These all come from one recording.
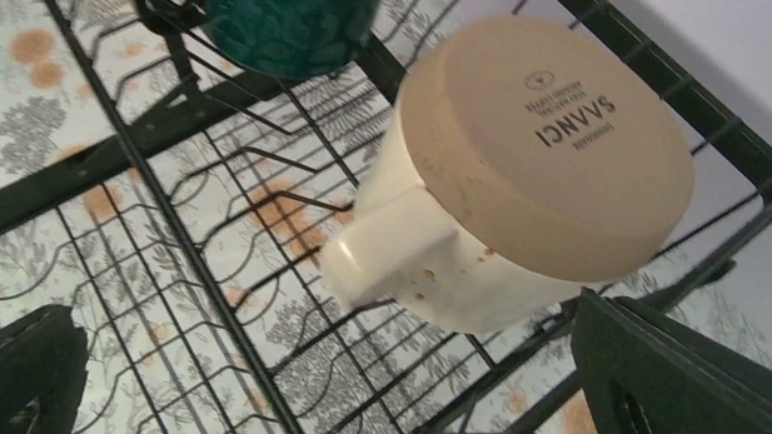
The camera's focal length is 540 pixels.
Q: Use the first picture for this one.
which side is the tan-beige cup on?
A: right
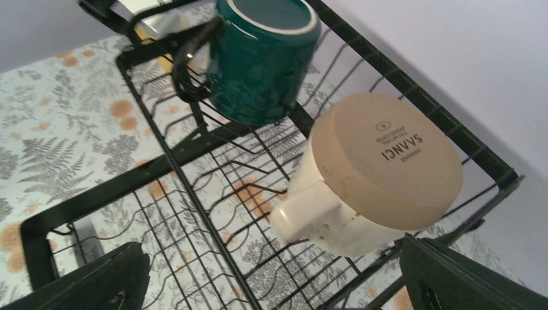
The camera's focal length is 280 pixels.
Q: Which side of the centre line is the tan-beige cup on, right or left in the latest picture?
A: right
